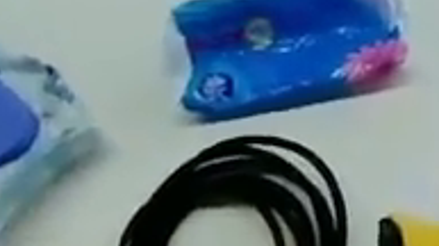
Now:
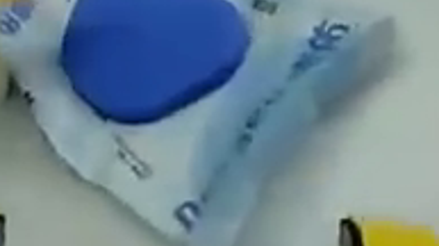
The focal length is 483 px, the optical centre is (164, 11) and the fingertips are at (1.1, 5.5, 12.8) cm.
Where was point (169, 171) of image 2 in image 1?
out of view
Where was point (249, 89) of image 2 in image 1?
[26, 161]
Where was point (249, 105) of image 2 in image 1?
[23, 170]
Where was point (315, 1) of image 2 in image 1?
[68, 115]
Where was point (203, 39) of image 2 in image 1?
[14, 131]
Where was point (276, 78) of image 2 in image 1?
[38, 157]
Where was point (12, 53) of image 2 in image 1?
out of view
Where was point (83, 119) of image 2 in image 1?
out of view
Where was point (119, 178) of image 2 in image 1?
out of view
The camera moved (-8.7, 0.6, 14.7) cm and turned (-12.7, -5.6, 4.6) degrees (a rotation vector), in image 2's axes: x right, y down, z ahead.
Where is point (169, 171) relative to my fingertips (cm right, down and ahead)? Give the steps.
In image 1: out of view, so can't triangulate
Depth ~ 17.4 cm
Right of the camera ~ 0.2 cm
Down from the camera ~ 6.0 cm
From the fingertips = (right, down, depth) - fingertips = (0.2, 6.0, 17.4) - (1.1, 5.5, 12.8) = (-0.9, 0.5, 4.6) cm
If I closed now, would that point be between the fingertips? no
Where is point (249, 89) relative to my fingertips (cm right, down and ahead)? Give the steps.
In image 1: (26, 161)
Lens distortion: too large to triangulate
Depth ~ 17.9 cm
Right of the camera = (x - centre x) * depth / focal length = (249 - 164) * 17.9 / 483 = 3.2 cm
Down from the camera = (y - centre y) * depth / focal length = (89 - 11) * 17.9 / 483 = 2.9 cm
From the fingertips = (right, down, depth) - fingertips = (3.2, 2.9, 17.9) - (1.1, 5.5, 12.8) = (2.1, -2.6, 5.1) cm
If I closed now, would that point be between the fingertips? no
